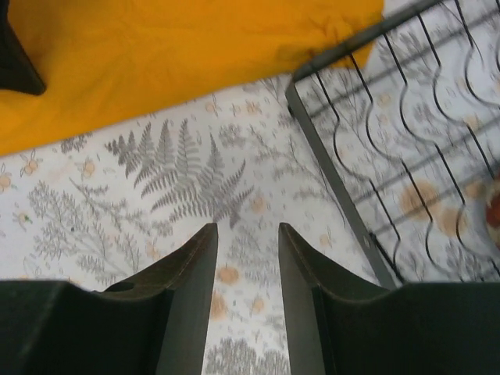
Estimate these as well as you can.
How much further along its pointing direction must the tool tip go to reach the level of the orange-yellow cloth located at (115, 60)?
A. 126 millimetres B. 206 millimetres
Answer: B.
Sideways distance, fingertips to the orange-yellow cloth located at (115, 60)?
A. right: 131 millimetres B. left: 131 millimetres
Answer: B.
